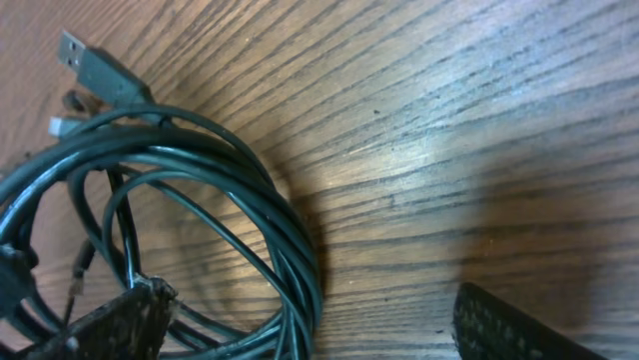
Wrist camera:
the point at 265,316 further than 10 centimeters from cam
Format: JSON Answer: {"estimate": true}
